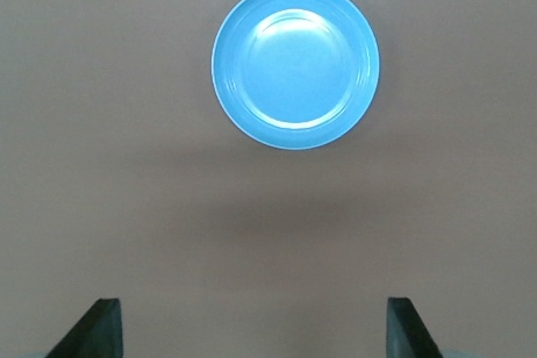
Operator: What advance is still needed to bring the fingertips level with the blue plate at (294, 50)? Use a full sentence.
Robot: Counting only the direction the gripper points, the blue plate at (294, 50) is ahead of the jaw tips by 39.0 cm.
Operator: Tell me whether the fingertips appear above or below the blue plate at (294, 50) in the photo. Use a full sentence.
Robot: The fingertips appear below the blue plate at (294, 50) in the photo.
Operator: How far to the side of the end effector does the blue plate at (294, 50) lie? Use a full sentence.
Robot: The lateral offset of the blue plate at (294, 50) from the gripper fingertips is 2.3 cm to the right.
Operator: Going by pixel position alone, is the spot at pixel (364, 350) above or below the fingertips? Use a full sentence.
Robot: In the image, the spot at pixel (364, 350) is below the fingertips.
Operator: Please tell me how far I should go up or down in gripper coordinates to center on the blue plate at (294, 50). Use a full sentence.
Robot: In the gripper's frame, the vertical correction needed to align with the blue plate at (294, 50) is 13.3 cm up.
